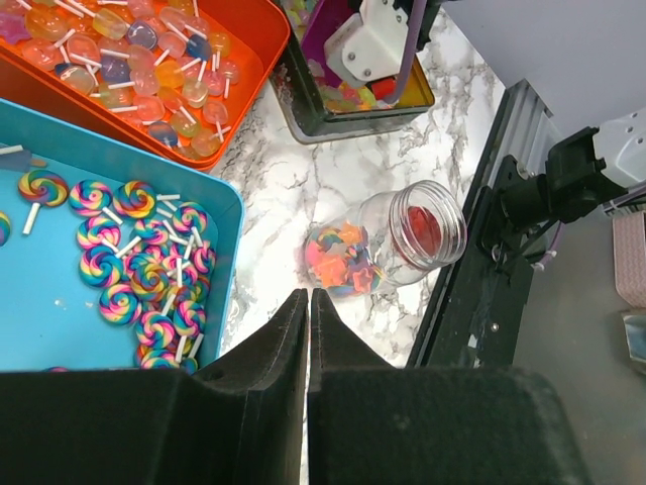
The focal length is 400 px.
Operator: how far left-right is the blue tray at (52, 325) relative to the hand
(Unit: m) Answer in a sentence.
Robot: Seen from the wrist camera, the blue tray at (52, 325) is offset from the fingertips by 0.160 m to the left.
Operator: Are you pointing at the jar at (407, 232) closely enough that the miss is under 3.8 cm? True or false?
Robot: False.
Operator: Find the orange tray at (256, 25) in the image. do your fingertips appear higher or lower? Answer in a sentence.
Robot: In the image, the fingertips appear lower than the orange tray at (256, 25).
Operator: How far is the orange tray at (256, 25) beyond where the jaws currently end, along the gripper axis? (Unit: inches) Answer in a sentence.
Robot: Measured along the approach axis, the fingertips are short of the orange tray at (256, 25) by 12.1 in.
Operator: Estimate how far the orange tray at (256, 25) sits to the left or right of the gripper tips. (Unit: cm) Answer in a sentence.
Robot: The sideways correction needed to align the end effector with the orange tray at (256, 25) is 5.7 cm to the left.
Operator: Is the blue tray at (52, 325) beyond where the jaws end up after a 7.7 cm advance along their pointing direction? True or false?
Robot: False.
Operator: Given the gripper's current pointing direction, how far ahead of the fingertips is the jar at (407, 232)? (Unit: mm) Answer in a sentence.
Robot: The jar at (407, 232) lies ahead of the gripper tips, along the gripper axis, by 92 mm.
